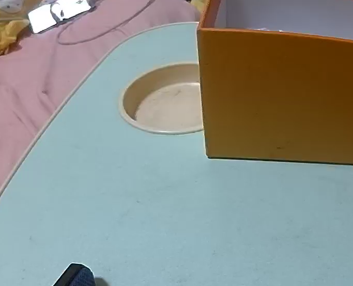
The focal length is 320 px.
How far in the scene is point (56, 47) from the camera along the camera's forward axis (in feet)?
1.835

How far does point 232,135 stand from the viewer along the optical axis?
14.3 centimetres

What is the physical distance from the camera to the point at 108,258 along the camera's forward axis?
0.121 metres

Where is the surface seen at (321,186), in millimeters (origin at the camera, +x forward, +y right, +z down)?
(135, 67, 19)

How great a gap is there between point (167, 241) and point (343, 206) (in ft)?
0.256

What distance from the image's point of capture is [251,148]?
147 mm

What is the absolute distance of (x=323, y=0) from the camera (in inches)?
7.69

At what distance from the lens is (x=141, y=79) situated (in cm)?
22.4

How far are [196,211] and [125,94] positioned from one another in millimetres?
107

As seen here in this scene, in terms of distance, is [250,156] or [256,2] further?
[256,2]

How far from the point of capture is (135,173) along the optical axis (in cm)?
15.6

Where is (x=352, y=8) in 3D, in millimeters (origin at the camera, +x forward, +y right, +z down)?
(193, 123, -103)

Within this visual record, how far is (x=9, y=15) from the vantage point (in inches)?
24.57

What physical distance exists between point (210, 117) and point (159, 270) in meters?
0.068

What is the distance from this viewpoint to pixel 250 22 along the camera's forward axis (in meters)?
0.221

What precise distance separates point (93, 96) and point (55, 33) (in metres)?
0.515

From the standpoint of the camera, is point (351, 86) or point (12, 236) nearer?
point (351, 86)

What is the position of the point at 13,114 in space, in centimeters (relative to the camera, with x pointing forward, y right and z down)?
(39.6, -22.5, -4.3)

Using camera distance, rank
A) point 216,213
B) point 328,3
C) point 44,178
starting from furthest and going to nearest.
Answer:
point 328,3
point 44,178
point 216,213

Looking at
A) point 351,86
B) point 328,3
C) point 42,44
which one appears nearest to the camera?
point 351,86

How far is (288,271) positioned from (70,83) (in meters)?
0.394

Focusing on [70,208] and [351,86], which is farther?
[70,208]

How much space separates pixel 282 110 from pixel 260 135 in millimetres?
18
